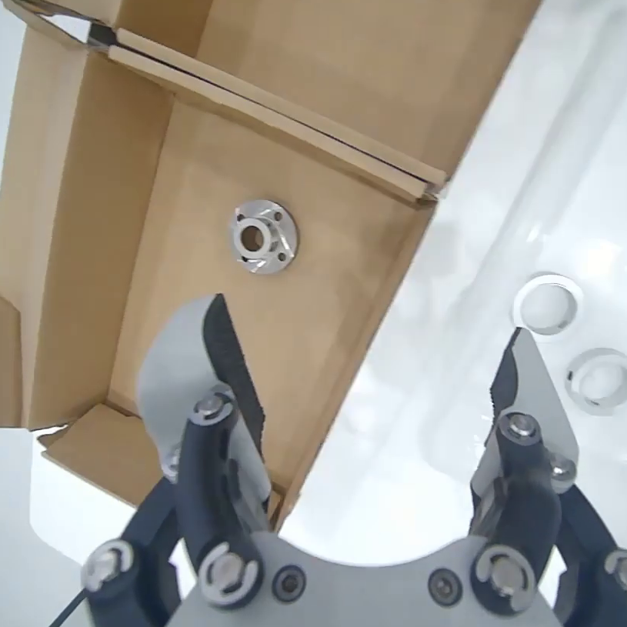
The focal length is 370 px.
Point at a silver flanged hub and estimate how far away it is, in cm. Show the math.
Position in the image: (264, 231)
Edge pixels: (264, 199), (264, 273)
Size in the image = 273 - 199 = 74 px
True size ≈ 5.5 cm
Depth = focal length * true size / size in the image = 370 * 5.5 / 74 = 27.5 cm
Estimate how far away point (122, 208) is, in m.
0.277
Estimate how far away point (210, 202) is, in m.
0.284
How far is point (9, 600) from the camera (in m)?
1.567
